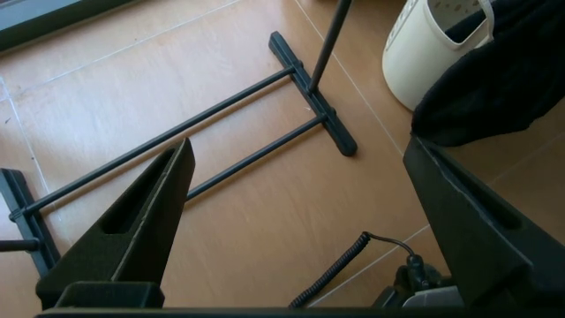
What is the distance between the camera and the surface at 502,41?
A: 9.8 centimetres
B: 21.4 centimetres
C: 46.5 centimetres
C
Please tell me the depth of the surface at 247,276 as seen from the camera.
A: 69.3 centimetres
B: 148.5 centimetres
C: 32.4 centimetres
A
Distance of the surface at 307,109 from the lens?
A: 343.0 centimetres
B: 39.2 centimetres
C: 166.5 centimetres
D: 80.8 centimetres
D
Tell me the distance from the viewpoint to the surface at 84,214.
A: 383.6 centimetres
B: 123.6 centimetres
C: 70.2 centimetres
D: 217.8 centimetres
C
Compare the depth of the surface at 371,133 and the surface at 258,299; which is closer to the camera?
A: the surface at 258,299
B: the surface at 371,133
A
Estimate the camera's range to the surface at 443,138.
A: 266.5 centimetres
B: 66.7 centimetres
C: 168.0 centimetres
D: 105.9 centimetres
B
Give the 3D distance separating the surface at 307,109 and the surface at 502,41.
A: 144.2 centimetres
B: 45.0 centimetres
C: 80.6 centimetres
B
